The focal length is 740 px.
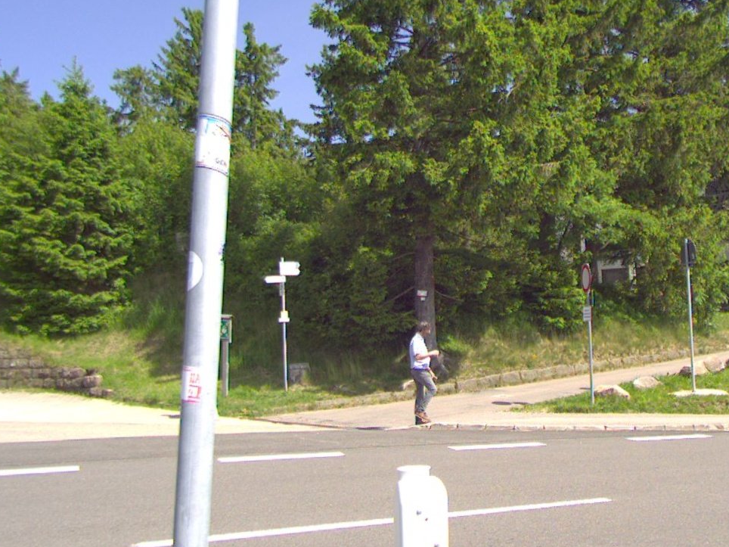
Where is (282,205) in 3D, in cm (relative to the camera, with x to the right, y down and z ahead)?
(-307, -248, 2900)

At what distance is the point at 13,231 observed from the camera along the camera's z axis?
24.3 meters

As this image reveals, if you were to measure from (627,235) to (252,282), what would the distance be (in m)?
12.5

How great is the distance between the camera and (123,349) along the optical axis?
75.4 feet

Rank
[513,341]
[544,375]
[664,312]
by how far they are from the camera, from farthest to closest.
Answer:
[664,312], [513,341], [544,375]

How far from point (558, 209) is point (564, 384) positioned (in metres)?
7.37

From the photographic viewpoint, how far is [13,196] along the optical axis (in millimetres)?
24979

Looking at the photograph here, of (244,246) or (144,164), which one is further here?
(144,164)

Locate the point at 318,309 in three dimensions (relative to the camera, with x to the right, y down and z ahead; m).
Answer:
(-1.31, 1.02, 22.32)

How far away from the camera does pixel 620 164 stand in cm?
2267

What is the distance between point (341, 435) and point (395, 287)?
11.0 meters

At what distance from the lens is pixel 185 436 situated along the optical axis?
10.5 metres

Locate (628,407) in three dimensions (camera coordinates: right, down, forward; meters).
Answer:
(5.11, 2.48, 13.88)

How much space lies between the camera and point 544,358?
66.4ft

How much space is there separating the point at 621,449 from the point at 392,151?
940 centimetres

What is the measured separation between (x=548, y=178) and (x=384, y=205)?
4556 mm

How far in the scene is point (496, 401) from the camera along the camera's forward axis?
15.5 meters

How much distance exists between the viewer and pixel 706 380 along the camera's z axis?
16.1 m

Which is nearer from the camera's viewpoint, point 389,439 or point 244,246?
point 389,439

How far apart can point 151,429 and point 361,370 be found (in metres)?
8.15

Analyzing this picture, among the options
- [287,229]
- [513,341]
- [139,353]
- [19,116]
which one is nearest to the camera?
[513,341]

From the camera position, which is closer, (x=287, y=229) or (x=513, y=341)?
(x=513, y=341)

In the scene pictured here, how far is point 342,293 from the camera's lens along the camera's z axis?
23.0 metres
